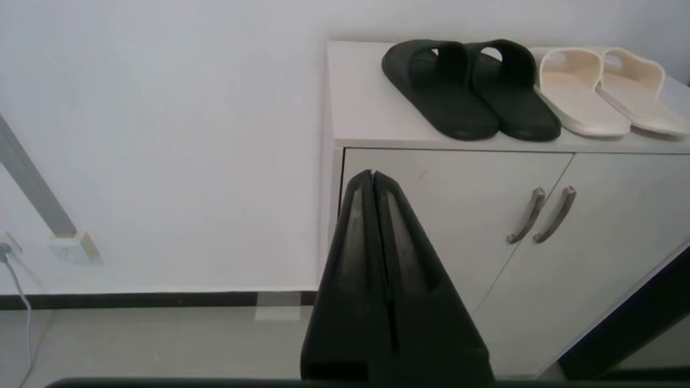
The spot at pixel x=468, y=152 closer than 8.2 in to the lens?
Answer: Nope
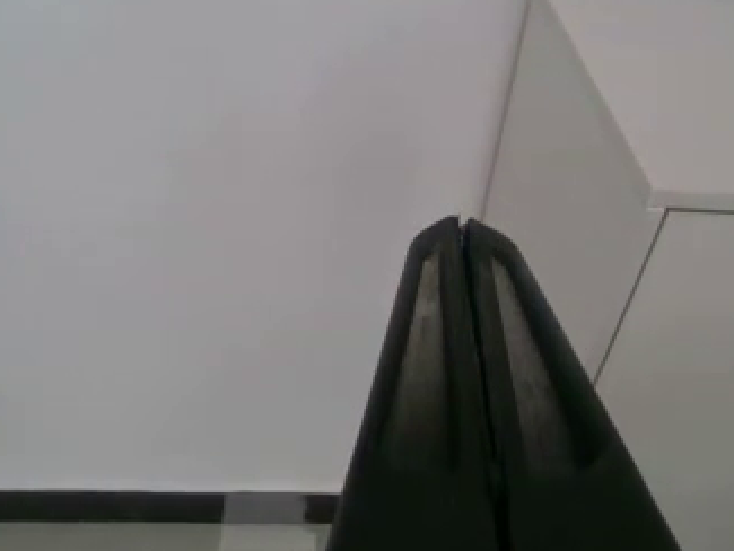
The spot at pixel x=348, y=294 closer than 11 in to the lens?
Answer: Nope
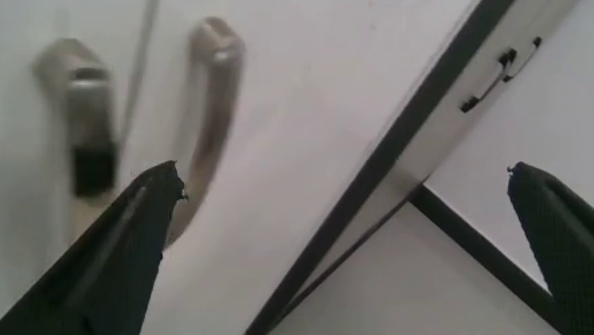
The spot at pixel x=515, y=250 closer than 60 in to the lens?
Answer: Yep
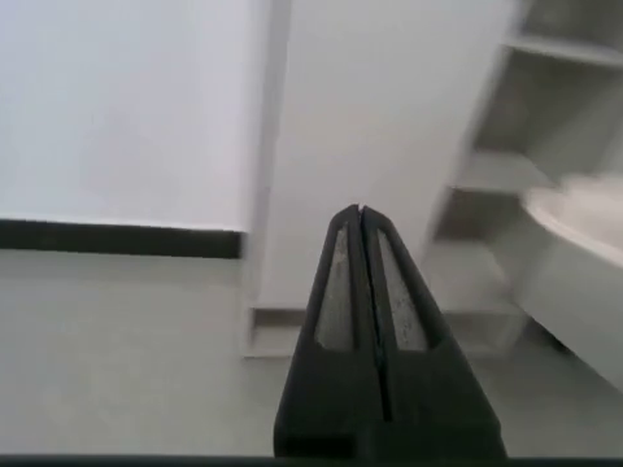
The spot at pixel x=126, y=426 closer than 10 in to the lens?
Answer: Nope
